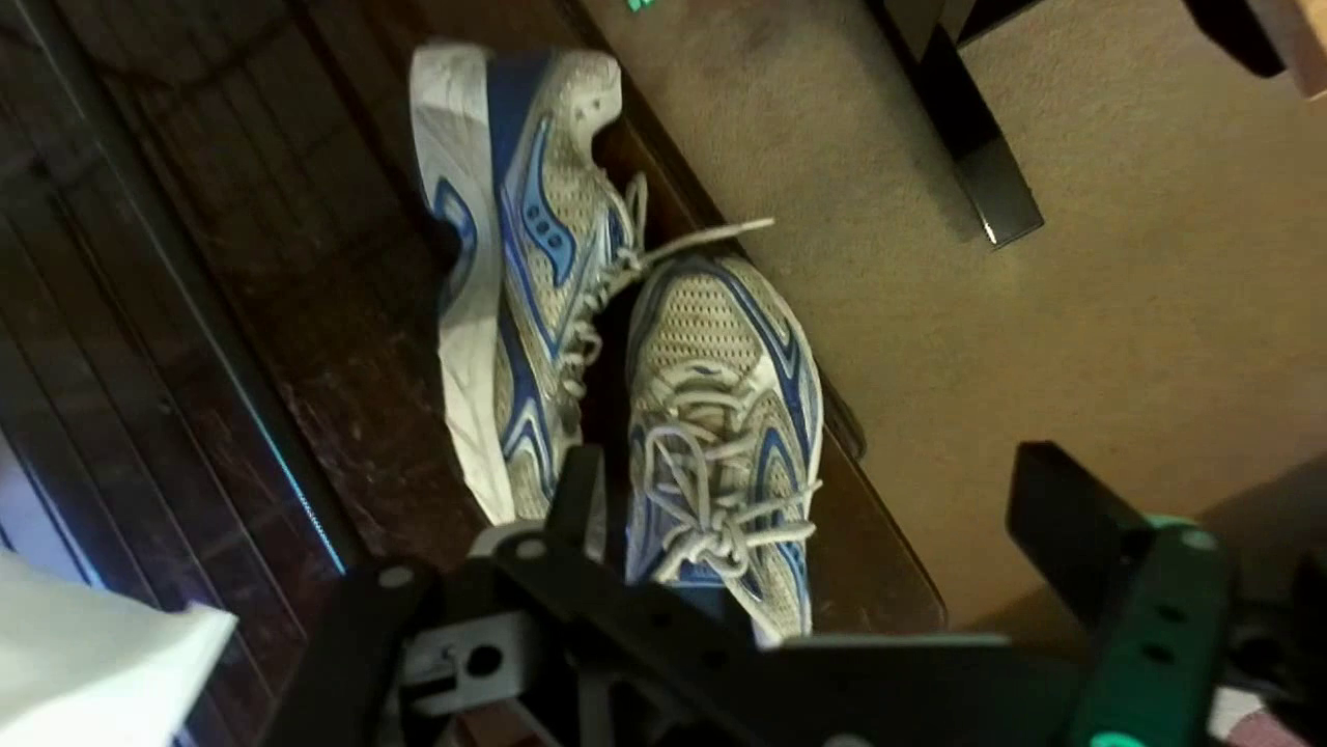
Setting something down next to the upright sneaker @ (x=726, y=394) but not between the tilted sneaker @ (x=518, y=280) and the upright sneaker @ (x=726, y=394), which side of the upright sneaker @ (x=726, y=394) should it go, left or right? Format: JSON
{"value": "right"}
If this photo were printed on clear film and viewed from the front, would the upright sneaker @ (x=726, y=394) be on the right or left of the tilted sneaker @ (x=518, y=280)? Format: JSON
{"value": "right"}
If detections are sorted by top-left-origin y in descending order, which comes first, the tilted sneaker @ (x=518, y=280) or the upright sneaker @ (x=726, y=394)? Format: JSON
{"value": "the upright sneaker"}
